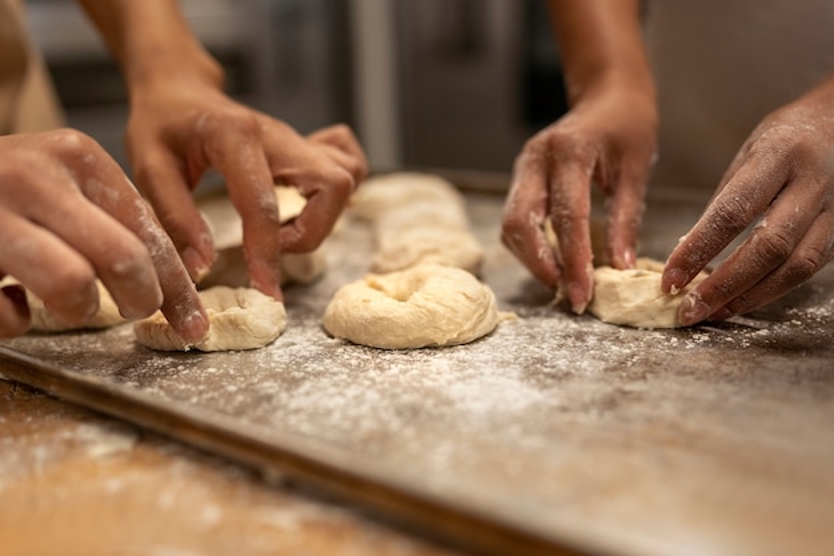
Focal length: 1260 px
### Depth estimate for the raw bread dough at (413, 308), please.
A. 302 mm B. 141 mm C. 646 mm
C.

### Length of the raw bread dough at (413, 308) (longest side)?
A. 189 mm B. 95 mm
B.

